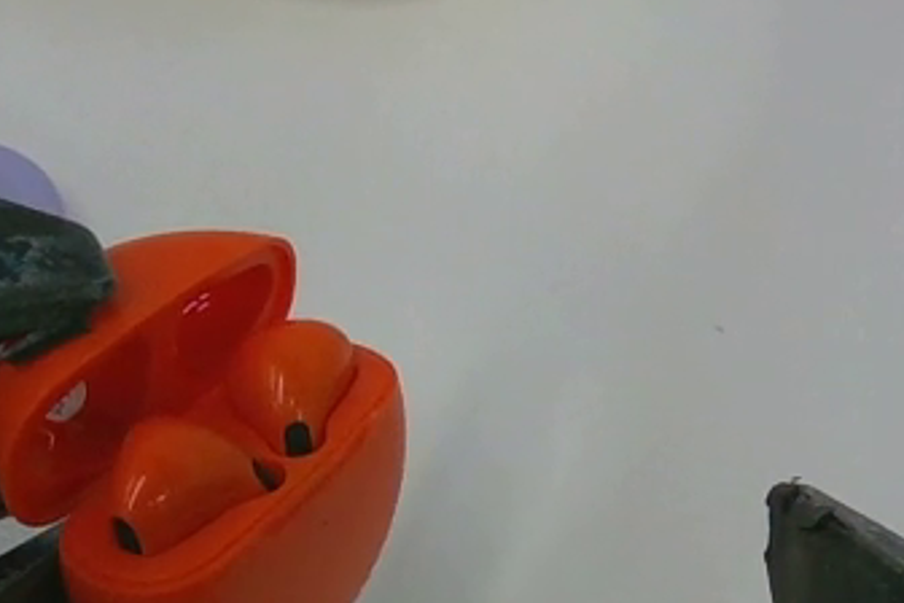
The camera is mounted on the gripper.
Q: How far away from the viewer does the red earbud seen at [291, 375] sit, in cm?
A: I'd say 11.7 cm.
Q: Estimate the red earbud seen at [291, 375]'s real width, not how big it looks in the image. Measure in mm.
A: That'd be about 13 mm.
